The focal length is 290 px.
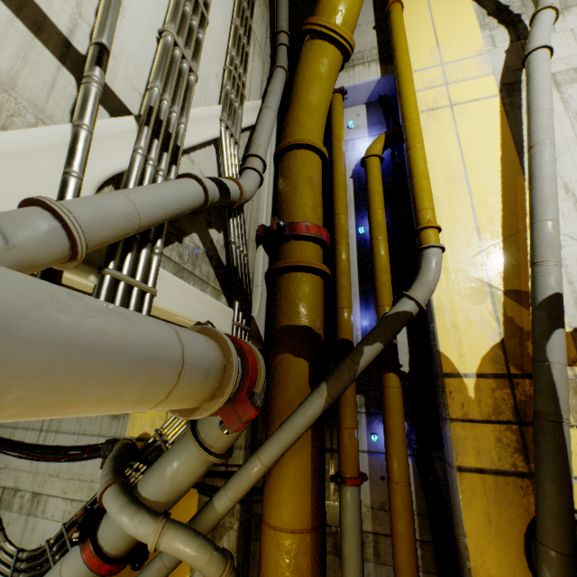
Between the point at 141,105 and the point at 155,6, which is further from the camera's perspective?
the point at 155,6

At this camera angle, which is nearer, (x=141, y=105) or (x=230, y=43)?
(x=141, y=105)

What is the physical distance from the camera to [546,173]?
10.6 feet

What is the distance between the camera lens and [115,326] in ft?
3.92

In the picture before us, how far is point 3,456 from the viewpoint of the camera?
4680 millimetres

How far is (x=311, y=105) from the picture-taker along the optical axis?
492 cm

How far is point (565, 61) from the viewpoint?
13.8 feet

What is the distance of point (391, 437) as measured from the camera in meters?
3.31

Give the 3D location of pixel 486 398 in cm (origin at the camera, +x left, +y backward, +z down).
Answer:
(-216, -314, 120)

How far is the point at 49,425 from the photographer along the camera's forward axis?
463 centimetres

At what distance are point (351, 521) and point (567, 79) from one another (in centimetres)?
649

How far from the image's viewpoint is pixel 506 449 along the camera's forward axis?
2.96m

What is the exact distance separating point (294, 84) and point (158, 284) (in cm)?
475

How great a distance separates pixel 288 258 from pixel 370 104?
378 centimetres

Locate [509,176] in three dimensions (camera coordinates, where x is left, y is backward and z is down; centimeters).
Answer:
(-298, -388, -151)

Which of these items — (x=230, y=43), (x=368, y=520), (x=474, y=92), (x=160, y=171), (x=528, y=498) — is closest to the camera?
(x=160, y=171)

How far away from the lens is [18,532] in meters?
4.16

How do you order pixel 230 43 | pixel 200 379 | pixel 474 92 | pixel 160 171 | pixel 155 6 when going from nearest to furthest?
pixel 200 379 < pixel 160 171 < pixel 155 6 < pixel 230 43 < pixel 474 92

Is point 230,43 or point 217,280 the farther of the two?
point 230,43

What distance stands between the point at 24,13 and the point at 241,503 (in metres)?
4.51

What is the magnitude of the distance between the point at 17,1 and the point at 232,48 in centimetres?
279

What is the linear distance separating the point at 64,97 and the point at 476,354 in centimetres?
423

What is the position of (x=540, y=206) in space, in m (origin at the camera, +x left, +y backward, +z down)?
(-2.75, -3.15, -0.89)
